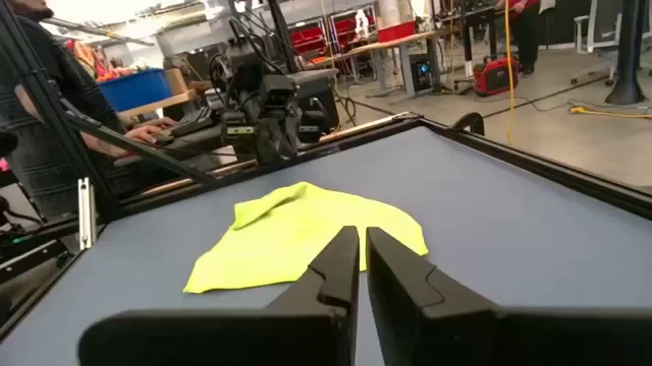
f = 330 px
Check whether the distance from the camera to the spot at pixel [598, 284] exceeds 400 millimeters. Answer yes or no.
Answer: No
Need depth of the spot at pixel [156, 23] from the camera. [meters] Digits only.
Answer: 3.510
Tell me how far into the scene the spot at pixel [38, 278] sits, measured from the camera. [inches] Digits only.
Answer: 20.7
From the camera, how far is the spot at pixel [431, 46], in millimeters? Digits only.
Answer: 3937
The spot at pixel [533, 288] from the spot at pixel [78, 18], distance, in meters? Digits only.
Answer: 4.356
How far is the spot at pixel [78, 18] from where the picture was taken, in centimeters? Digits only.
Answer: 325.0
